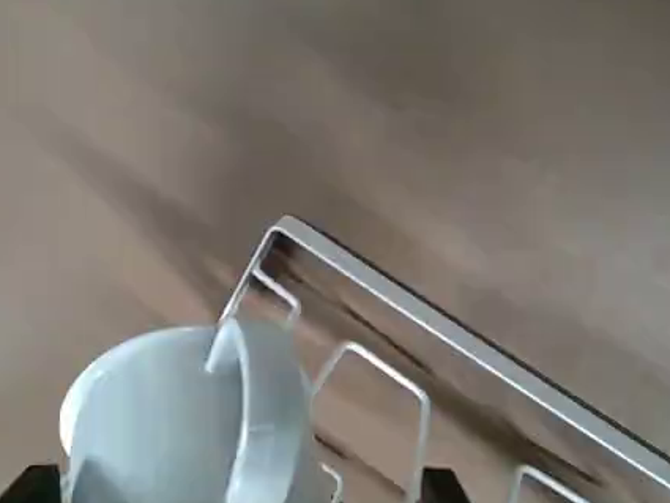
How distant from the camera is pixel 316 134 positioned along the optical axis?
239 millimetres

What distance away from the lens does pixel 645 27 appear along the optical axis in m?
0.194

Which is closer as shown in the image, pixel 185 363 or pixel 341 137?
pixel 185 363

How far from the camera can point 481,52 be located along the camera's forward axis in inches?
8.27

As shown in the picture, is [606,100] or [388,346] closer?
[606,100]

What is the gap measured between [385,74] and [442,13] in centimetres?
2.7

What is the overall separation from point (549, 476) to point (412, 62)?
176mm

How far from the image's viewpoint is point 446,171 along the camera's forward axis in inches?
8.98

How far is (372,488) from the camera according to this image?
0.295 m

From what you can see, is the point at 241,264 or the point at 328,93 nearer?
the point at 328,93

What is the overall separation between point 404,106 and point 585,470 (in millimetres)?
163

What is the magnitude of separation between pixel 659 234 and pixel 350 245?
108 mm

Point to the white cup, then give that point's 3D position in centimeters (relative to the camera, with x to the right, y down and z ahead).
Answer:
[205, 497], at (-2.6, 4.9, 11.9)

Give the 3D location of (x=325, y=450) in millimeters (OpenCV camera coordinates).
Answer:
(-5, 97, 296)

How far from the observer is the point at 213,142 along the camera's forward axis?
25.4 cm

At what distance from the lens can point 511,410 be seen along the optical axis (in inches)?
10.03

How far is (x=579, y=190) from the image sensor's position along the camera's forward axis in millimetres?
216

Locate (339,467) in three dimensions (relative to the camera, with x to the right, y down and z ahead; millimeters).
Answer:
(2, 106, 297)
